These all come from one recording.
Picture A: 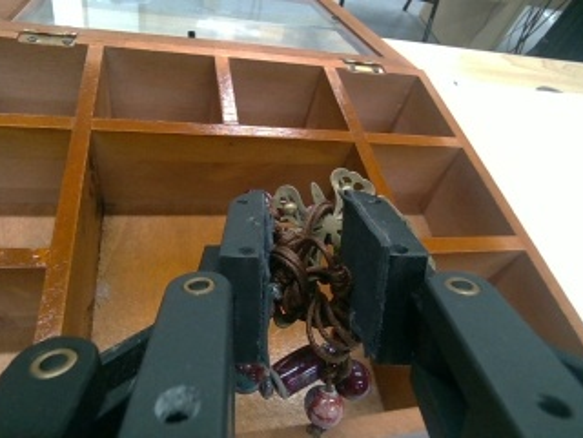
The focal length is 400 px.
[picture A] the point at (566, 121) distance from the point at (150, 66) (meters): 0.36
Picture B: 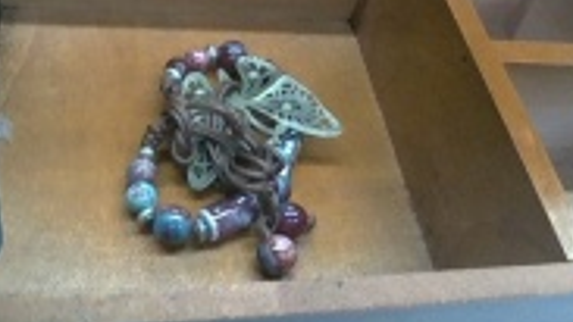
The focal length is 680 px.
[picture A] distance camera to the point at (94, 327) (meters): 0.16
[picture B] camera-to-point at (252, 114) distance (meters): 0.20
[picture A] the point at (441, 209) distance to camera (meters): 0.23
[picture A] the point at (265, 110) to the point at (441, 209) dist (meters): 0.12
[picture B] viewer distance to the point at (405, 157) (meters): 0.21
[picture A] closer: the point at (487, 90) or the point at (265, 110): point at (265, 110)
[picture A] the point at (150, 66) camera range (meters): 0.21
